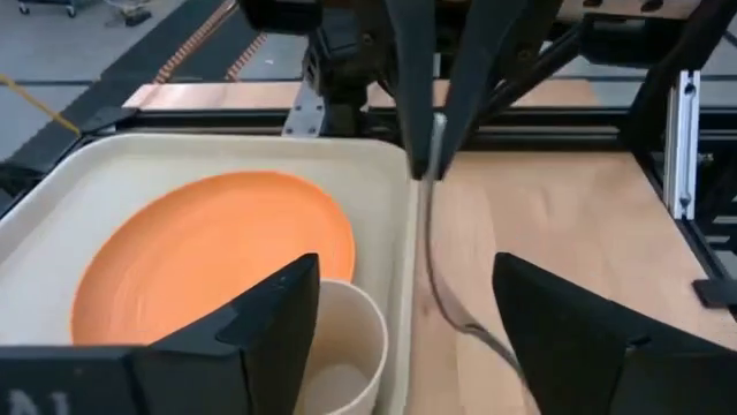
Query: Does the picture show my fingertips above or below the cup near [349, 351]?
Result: above
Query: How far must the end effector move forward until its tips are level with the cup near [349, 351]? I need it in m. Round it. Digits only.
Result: 0.13
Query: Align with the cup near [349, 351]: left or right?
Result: left
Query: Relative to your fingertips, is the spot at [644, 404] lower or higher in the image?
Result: lower
